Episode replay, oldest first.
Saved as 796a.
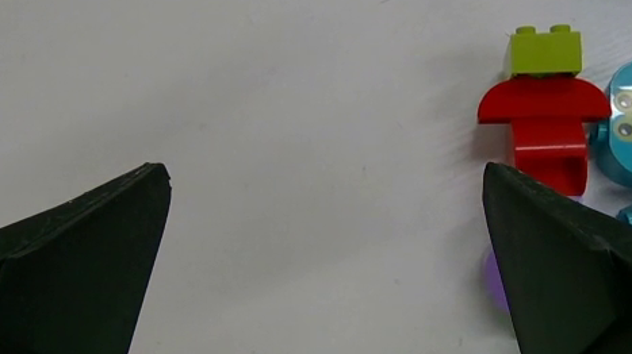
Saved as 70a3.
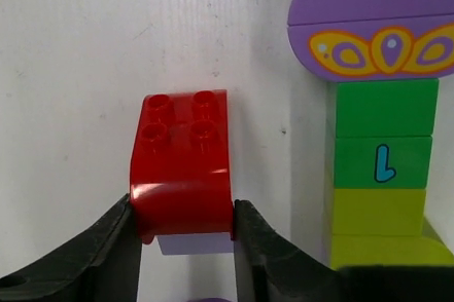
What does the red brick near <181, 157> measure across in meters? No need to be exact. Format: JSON {"value_m": 0.03}
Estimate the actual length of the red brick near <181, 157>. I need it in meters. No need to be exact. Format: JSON {"value_m": 0.06}
